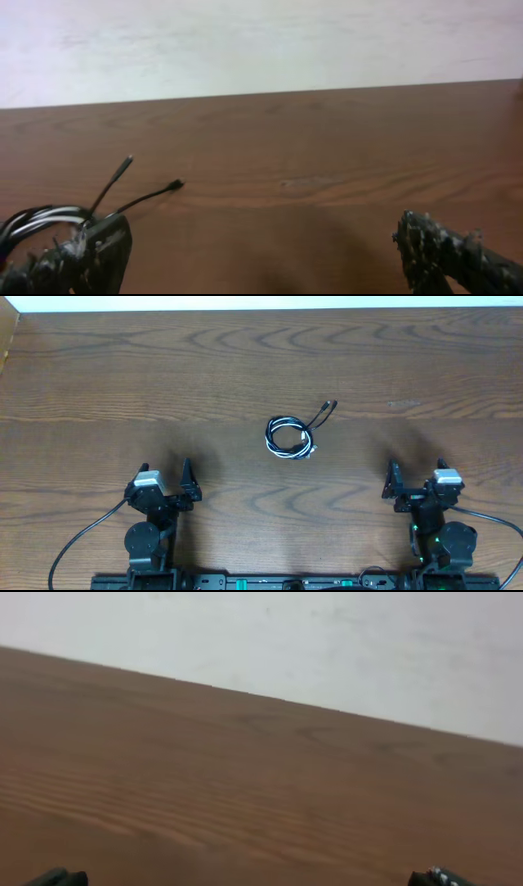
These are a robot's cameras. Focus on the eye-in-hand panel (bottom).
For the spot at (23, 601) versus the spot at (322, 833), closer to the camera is the spot at (322, 833).
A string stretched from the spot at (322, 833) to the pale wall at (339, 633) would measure 32.6 cm.
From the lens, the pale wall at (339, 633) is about 56.3 cm away.
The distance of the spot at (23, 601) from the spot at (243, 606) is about 33.8 cm.
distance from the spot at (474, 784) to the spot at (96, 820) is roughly 46.4 cm
